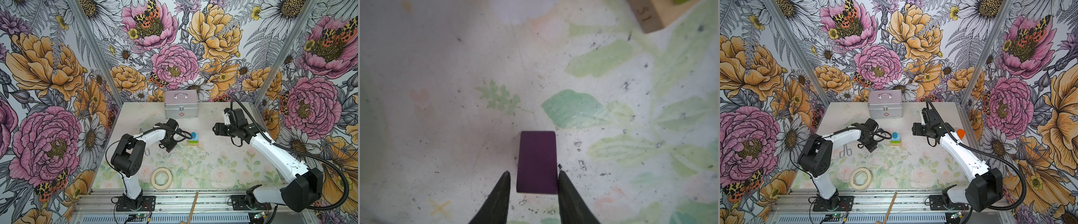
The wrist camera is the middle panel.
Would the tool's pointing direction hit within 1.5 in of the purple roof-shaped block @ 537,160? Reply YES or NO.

YES.

